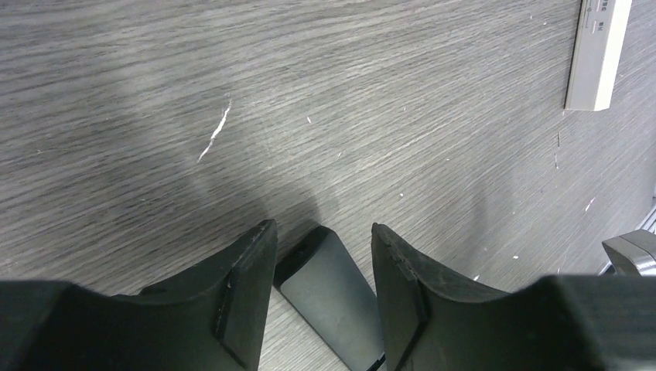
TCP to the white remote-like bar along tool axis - 16.5 cm.
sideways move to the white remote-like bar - Right: 22.5 cm.
